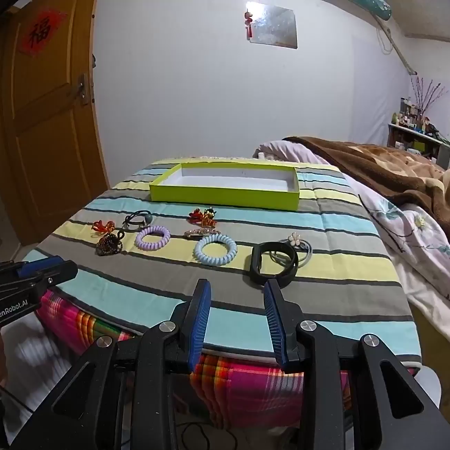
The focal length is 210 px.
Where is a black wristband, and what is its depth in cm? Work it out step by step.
Pixel: (288, 274)
Endpoints: (251, 261), (298, 266)
Apparent size = sqrt((298 - 251)^2 + (266 - 261)^2) = 47 px
Actual size ≈ 5.2 cm
Distance from the camera = focal length * actual size / apparent size = 210 * 5.2 / 47 = 23.2 cm
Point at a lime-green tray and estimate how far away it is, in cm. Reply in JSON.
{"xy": [255, 191], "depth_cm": 34.3}
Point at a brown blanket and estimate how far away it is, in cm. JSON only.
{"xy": [405, 178], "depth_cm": 56.2}
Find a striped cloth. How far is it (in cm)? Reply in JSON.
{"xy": [349, 289], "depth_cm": 20.4}
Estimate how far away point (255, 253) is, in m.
0.242
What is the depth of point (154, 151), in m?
1.345
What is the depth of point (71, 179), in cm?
96.2
